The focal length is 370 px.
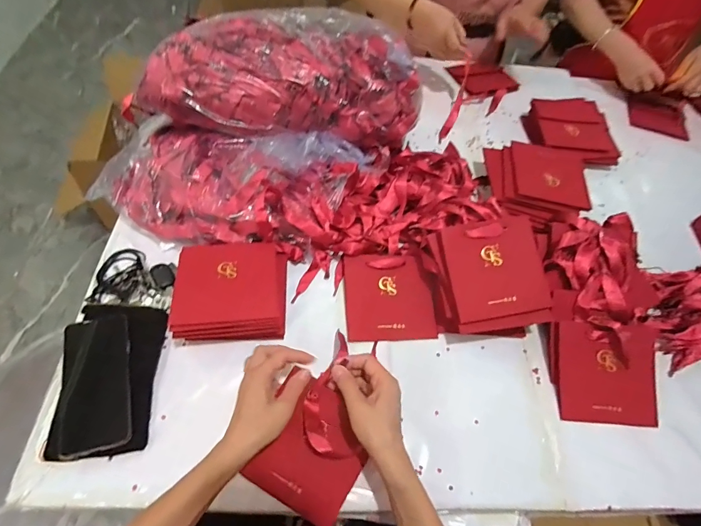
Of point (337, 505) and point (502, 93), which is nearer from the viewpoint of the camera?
point (337, 505)

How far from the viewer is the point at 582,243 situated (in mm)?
583

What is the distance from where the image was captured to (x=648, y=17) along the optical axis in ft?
2.971

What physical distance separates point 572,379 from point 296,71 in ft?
2.051

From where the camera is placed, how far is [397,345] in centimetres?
56.4

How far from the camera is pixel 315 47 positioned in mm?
597

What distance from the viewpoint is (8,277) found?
4.575ft

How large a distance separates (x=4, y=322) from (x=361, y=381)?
4.960 feet

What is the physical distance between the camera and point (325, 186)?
65.2 centimetres

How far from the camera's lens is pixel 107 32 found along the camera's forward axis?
213.7 centimetres

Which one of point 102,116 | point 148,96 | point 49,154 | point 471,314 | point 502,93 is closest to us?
point 471,314

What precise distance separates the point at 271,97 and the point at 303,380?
0.448m

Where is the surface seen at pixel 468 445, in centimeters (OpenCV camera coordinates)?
(15.8, 24.5, 50.6)

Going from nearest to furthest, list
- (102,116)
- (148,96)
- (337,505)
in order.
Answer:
1. (337,505)
2. (148,96)
3. (102,116)

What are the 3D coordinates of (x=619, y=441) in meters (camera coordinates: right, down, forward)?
(0.369, 0.246, 0.524)

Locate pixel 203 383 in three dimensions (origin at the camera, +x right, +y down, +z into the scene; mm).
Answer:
(-209, 172, 525)

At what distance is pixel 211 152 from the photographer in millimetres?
617

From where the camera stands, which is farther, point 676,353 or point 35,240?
point 35,240

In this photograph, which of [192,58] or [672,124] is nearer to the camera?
[192,58]

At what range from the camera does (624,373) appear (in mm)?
544

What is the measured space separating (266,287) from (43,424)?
1.044 feet

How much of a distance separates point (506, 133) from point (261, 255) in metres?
0.624

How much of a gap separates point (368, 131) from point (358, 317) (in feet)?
1.083
